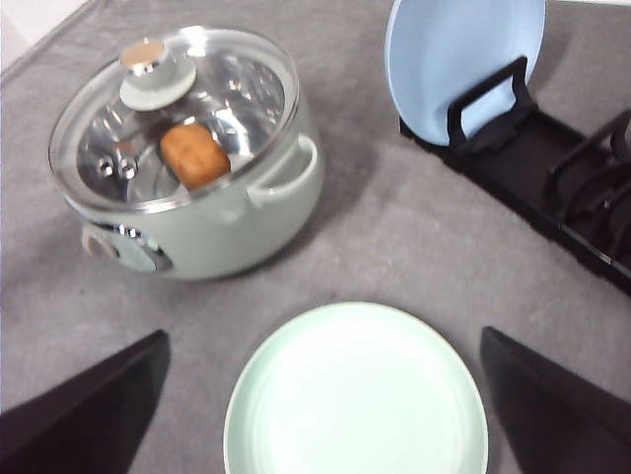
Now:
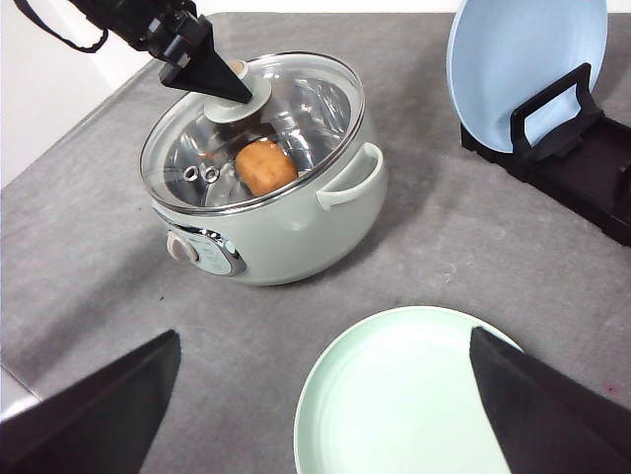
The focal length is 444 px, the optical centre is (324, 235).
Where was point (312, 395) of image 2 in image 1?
[243, 397]
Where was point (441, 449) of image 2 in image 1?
[371, 447]
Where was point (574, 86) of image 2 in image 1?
[510, 78]
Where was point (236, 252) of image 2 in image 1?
[159, 249]
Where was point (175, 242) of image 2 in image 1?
[91, 240]
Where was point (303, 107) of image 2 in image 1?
[233, 85]
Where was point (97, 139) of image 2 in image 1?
[6, 108]
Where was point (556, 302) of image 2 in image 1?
[484, 297]
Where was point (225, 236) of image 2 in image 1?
[147, 234]
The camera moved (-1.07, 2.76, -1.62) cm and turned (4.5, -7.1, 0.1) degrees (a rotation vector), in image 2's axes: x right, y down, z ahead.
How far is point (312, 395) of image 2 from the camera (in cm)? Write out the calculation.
Match in image 1: (243, 397)
Lens distortion: small
Without the rotation = (243, 397) rotated by (-4.5, 7.1, -0.1) degrees = (298, 435)
Disparity in y = 435 - 395 = 40 px
Pixels from centre = 435 - 235 = 200 px
Depth = (focal length · move down - pixels from centre · move ahead) / disparity = (444 · 2.76 - 200 · (-1.62)) / 40 = (1225.44 - (-324)) / 40 = 1549.44 / 40 = 38.7 cm
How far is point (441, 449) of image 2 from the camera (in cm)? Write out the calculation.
Match in image 1: (371, 447)
Lens distortion: small
Without the rotation = (371, 447) rotated by (-4.5, 7.1, -0.1) degrees = (431, 497)
Disparity in y = 497 - 449 = 48 px
Pixels from centre = 497 - 235 = 262 px
Depth = (focal length · move down - pixels from centre · move ahead) / disparity = (444 · 2.76 - 262 · (-1.62)) / 48 = (1225.44 - (-424.44)) / 48 = 1649.88 / 48 = 34.4 cm
